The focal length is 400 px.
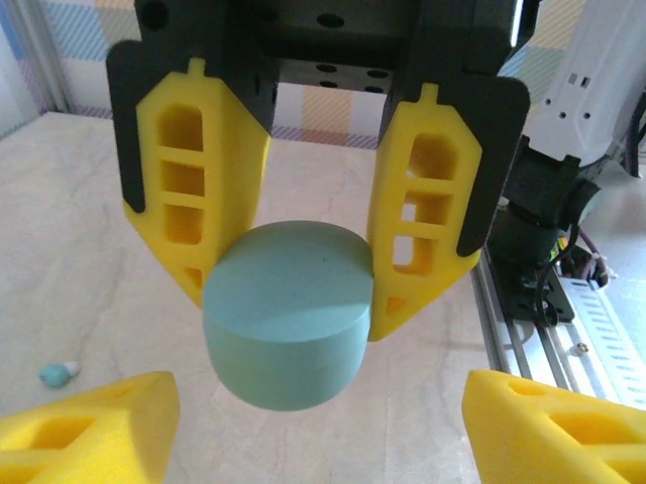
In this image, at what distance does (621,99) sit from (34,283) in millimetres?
564

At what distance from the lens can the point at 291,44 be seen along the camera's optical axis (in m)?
0.11

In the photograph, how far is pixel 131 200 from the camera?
9.5 cm

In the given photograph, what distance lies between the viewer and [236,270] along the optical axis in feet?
0.31

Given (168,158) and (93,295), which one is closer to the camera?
(168,158)

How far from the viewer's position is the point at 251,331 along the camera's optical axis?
0.08 metres

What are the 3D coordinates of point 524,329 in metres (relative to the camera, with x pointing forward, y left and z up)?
(0.391, -0.206, -0.086)

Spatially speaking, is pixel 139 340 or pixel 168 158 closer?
pixel 168 158

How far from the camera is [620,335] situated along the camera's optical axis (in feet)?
1.29

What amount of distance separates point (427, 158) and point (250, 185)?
0.171 feet

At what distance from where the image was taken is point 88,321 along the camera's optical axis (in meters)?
0.37

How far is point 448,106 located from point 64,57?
0.86 metres

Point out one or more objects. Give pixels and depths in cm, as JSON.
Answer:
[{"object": "charging case", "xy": [288, 338], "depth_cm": 7.7}]

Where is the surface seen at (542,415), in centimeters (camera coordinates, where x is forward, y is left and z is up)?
(6.6, -3.8, -2.9)

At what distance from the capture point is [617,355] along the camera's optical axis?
37.3 cm

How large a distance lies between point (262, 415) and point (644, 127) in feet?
2.28

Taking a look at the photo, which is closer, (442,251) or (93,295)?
(442,251)

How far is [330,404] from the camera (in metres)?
0.32
